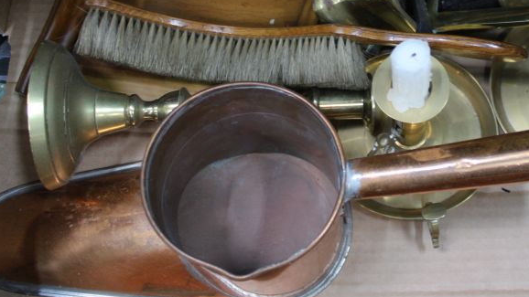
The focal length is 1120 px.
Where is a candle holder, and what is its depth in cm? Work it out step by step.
Location: (420, 131)
Endpoints: (389, 217), (448, 61)
Size in pixels = sqrt((448 - 389)^2 + (217 - 61)^2) = 167 px
Actual size: about 10.7 cm
Depth = focal length * actual size / size in pixels = 1120 * 10.7 / 167 = 71.8 cm
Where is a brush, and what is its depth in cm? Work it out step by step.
Location: (249, 47)
Endpoints: (77, 40), (523, 55)
Size in pixels = sqrt((523 - 77)^2 + (55 - 40)^2) = 446 px
Actual size: about 29.4 cm
Depth = focal length * actual size / size in pixels = 1120 * 29.4 / 446 = 73.8 cm
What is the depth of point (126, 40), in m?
0.737
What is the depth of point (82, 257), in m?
0.700
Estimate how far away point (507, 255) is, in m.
0.717
